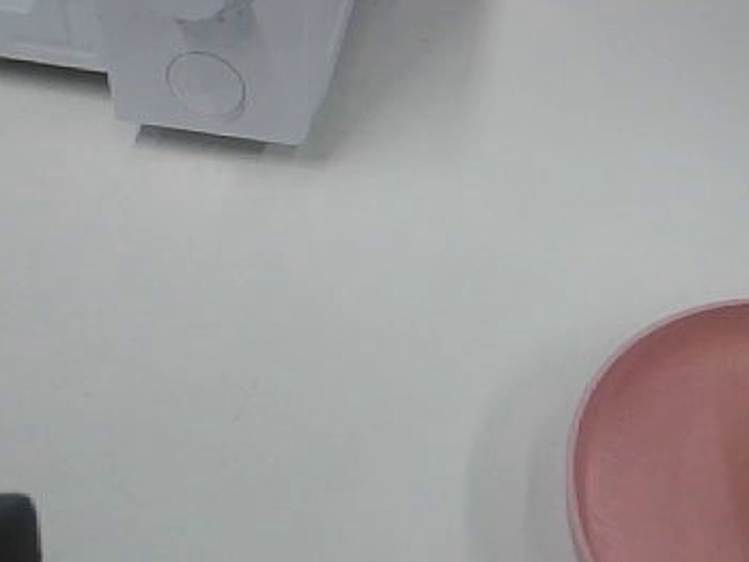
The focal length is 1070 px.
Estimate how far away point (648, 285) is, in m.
0.484
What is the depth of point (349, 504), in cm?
40.0
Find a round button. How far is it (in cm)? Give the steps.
Position in the image: (207, 85)
Edge pixels: (168, 83), (244, 83)
Span in pixels = 244 - 168 = 76 px
Real span ≈ 3.5 cm
Distance from the camera = focal length · real span / span in pixels = 1070 · 3.5 / 76 = 49.3 cm
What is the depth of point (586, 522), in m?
0.383
